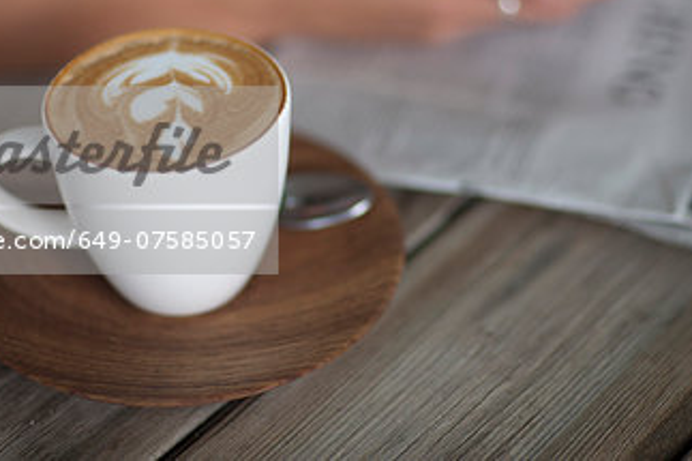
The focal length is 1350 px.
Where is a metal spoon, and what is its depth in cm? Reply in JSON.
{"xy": [322, 200], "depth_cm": 50.8}
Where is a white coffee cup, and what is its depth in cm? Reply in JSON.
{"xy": [159, 215], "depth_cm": 43.7}
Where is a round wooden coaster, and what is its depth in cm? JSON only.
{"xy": [200, 344], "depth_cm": 45.7}
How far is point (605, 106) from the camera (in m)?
0.570
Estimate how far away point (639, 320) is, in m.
0.473
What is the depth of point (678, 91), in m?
0.569
